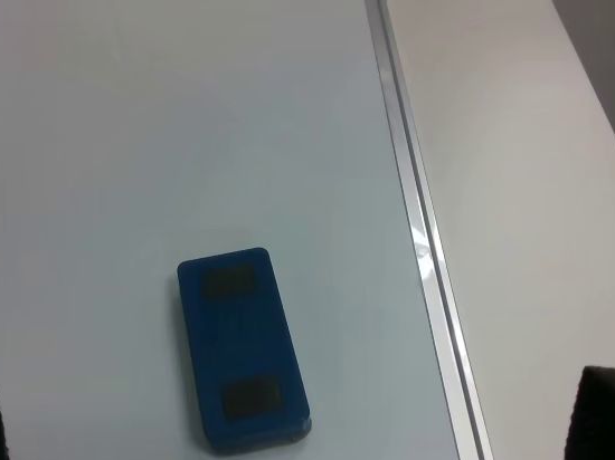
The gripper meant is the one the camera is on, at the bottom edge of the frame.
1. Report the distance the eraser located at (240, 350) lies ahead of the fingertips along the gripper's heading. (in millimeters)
218
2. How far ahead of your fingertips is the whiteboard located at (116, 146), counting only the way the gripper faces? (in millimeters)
373
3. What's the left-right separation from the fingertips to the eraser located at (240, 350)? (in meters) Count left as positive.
0.013
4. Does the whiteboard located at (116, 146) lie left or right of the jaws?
left
